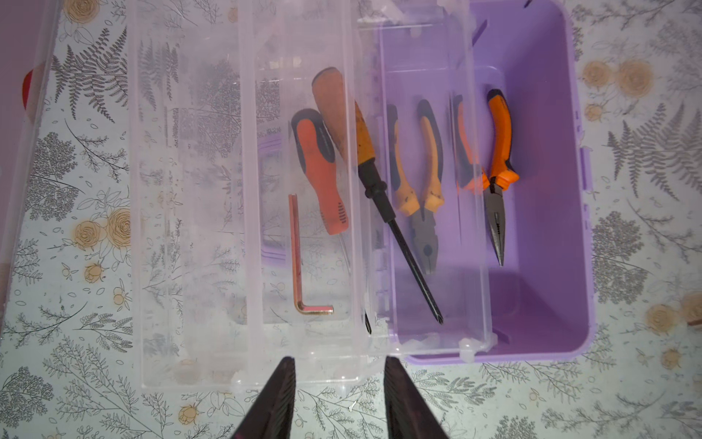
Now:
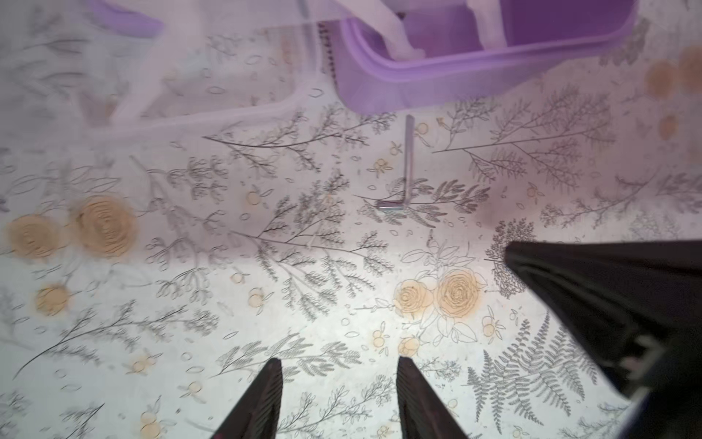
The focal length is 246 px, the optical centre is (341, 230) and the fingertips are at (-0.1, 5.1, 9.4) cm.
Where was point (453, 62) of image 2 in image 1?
[441, 361]
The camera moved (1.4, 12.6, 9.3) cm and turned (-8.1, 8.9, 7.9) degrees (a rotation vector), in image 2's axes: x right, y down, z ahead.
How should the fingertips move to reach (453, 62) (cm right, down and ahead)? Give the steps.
Same point in image 1: (441, 361)
Lens distortion: small, but non-square pixels can throw off triangulation
Depth by eye ≈ 11.3 cm
Right of the camera ≈ 5.2 cm
Down from the camera ≈ -7.2 cm
Offset = (right, down, depth) − fingertips = (5.2, -7.2, 11.3) − (-0.1, 5.1, 9.4) = (5.3, -12.3, 1.9) cm
Between the fingers? no
